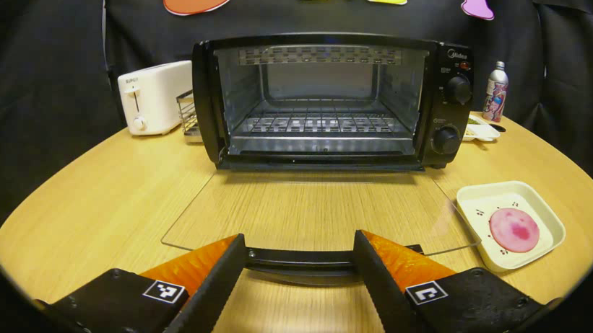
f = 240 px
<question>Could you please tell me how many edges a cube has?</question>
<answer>Twelve edges</answer>
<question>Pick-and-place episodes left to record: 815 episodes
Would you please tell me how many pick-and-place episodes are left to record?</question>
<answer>There are 815 episodes left to record.</answer>
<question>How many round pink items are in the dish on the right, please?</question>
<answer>Just one</answer>
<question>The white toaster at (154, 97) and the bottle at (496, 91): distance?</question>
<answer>They're about 30in apart.</answer>
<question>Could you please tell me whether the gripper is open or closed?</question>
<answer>The gripper is open.</answer>
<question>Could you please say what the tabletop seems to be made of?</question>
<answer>Light-coloured wood</answer>
